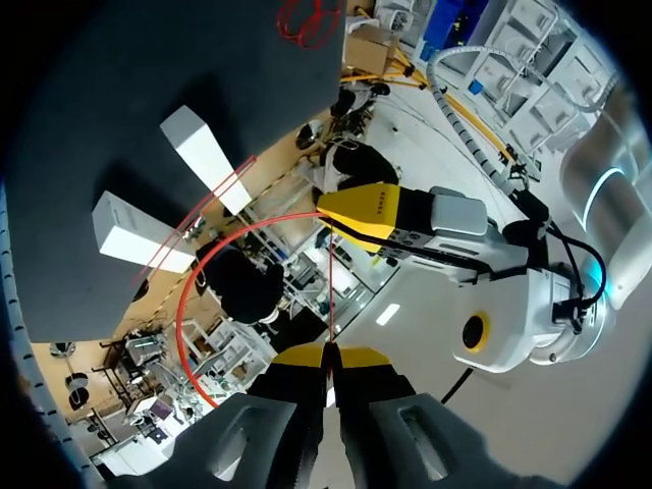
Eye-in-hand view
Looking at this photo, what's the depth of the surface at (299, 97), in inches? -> Approximately 18.6 inches
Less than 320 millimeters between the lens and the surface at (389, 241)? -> Yes
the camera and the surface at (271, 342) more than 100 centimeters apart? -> Yes
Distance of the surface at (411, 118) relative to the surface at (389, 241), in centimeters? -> Approximately 266.3 centimeters
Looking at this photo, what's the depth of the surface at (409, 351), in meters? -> Approximately 2.637 meters
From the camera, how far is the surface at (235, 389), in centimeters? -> Approximately 373.4 centimeters
